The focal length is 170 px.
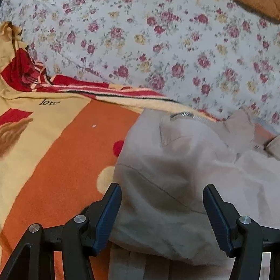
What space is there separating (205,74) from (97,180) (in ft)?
0.930

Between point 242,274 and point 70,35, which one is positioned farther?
point 70,35

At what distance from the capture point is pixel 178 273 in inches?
3.87

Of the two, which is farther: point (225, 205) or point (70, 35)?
point (70, 35)

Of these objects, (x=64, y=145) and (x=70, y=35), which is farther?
(x=70, y=35)

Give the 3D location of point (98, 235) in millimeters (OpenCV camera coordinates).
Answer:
(-21, 44, 67)

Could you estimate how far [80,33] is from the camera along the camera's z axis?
0.313 m

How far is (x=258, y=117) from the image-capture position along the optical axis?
0.302m

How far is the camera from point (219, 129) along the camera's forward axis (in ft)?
0.915

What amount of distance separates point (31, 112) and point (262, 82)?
483mm

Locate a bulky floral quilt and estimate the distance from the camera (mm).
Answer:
[190, 52], 296 mm

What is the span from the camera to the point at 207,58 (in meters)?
0.294

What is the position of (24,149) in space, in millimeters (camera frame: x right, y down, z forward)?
(-153, 9, 179)

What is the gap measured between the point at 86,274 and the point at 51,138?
19.9 centimetres

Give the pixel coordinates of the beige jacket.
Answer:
[190,182]

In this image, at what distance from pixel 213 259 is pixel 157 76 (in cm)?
31.5

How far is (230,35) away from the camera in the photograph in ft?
0.904

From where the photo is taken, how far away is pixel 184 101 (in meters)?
0.325

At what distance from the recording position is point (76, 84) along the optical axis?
32.2 cm
